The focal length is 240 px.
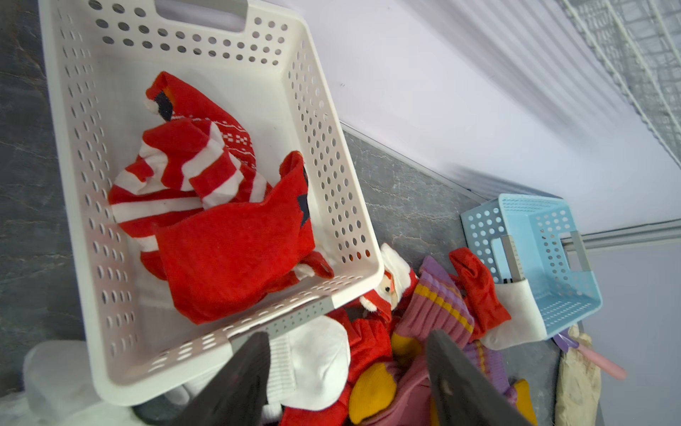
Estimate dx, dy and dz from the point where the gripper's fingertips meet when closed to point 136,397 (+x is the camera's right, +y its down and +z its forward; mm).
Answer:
(-114, 46, 36)

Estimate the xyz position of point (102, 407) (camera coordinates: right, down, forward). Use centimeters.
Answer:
(-14.6, 11.2, 14.4)

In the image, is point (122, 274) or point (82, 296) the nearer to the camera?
point (82, 296)

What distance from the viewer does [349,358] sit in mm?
232

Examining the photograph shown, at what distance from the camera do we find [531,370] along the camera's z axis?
0.44m

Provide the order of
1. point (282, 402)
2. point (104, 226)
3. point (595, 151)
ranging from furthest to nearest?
1. point (595, 151)
2. point (282, 402)
3. point (104, 226)

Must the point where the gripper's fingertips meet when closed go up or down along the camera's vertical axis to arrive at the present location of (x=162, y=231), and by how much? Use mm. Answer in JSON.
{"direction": "up", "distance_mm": 37}

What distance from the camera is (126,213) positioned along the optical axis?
191mm

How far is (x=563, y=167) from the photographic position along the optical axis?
446 mm

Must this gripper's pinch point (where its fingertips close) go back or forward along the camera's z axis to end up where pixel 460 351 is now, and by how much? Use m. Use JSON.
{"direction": "back", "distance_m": 0.019}

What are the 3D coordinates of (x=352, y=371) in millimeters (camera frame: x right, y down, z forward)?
(9, 152, 241)

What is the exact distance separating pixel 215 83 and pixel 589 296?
2.479ft

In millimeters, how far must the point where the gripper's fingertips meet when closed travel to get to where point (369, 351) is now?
186

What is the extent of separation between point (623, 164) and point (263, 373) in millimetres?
632

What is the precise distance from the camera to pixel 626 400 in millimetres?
521

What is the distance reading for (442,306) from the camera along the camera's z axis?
0.28 metres

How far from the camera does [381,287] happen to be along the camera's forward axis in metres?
0.28

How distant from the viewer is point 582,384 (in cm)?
49.8

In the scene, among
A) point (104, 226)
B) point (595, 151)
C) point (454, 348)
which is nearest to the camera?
point (454, 348)

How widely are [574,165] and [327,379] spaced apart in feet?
1.76

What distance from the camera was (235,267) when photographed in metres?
0.19

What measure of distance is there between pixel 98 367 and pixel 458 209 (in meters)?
0.49

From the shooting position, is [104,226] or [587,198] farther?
[587,198]

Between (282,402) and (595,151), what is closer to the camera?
(282,402)

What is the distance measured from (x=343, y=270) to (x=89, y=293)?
0.21 m

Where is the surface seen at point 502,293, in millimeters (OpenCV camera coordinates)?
(244, 121, 369)

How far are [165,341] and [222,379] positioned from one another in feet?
0.60
